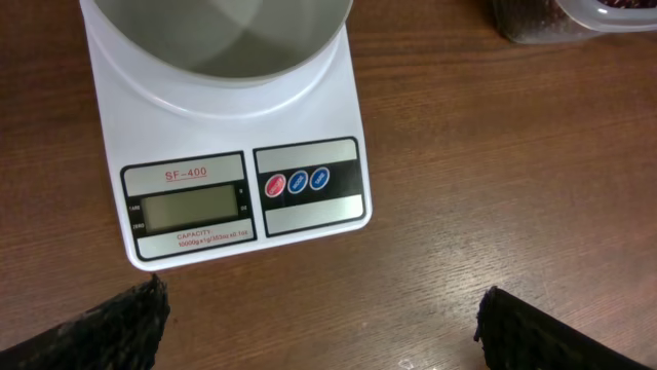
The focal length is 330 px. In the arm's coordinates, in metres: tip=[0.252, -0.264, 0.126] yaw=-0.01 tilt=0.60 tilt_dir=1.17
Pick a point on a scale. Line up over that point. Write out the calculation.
Scale: at (238, 158)
Spot straight below the gripper: (276, 253)
Gap right in the image ~ -0.027 m
Gap up in the image ~ 0.060 m
Image right, in the arm's axes = (cos(yaw), sin(yaw)) = (cos(-0.01), sin(-0.01)) = (1.000, -0.010)
Image up, in the arm's axes = (-sin(yaw), cos(yaw)) = (0.010, 1.000)
Move = gap right * image right + gap up * image up = -0.027 * (1.000, -0.010) + 0.060 * (0.010, 1.000) = (-0.026, 0.060) m
Goal = tip + move = (0.252, -0.264) + (-0.026, 0.060) = (0.226, -0.204) m
Length of the move = sqrt((-0.026)**2 + 0.060**2) = 0.065 m
Lined up to begin with (within 0.02 m)? 0.065 >= 0.02, so no
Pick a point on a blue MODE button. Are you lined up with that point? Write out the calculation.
Blue MODE button: at (320, 176)
Spot straight below the gripper: (276, 253)
Gap right in the image ~ 0.025 m
Gap up in the image ~ 0.051 m
Image right, in the arm's axes = (cos(yaw), sin(yaw)) = (cos(-0.01), sin(-0.01)) = (1.000, -0.010)
Image up, in the arm's axes = (-sin(yaw), cos(yaw)) = (0.010, 1.000)
Move = gap right * image right + gap up * image up = 0.025 * (1.000, -0.010) + 0.051 * (0.010, 1.000) = (0.026, 0.051) m
Goal = tip + move = (0.252, -0.264) + (0.026, 0.051) = (0.278, -0.213) m
Length of the move = sqrt(0.026**2 + 0.051**2) = 0.057 m
Lined up (within 0.02 m)? 0.057 >= 0.02, so no
